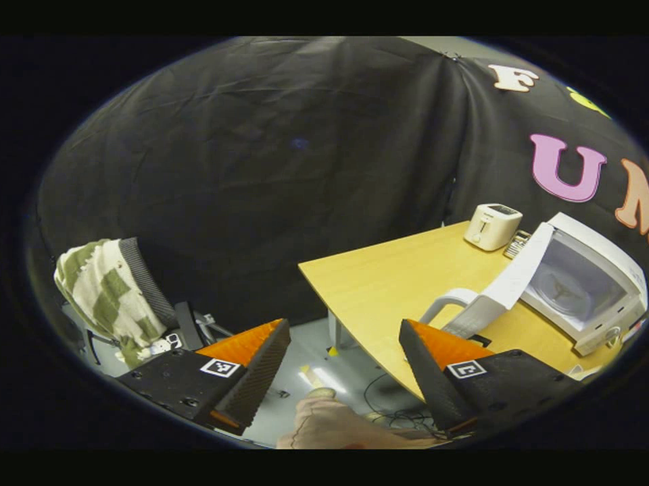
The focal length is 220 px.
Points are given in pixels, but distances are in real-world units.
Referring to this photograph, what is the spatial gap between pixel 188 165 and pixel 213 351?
570mm

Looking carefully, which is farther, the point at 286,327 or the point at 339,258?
the point at 339,258

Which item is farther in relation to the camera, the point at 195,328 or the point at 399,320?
the point at 195,328

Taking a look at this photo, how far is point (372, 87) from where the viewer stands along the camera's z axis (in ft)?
1.589

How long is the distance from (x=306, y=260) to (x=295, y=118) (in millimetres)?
536

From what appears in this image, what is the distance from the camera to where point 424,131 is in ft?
1.992

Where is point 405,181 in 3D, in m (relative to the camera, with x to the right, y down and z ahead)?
(0.281, -0.249, 0.697)

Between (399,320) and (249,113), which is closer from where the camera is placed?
(399,320)

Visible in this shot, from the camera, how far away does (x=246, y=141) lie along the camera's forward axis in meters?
0.492

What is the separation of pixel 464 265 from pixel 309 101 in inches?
26.38

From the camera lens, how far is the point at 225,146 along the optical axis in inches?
18.80

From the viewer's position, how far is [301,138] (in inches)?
21.10

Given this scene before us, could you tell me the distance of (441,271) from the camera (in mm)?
482

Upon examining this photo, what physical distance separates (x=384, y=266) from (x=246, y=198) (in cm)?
43.6

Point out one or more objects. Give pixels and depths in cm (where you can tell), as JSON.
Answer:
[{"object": "door handle", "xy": [449, 302]}, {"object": "white toaster", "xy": [492, 226], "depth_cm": 49.6}, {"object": "wooden table", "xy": [388, 277], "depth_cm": 47.3}, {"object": "green-checked towel", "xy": [101, 290]}, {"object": "white microwave", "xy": [618, 260]}]

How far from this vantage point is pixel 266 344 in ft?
0.345

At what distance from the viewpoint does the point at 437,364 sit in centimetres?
7.6

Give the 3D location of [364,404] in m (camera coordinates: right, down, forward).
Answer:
(0.140, 0.752, 0.632)
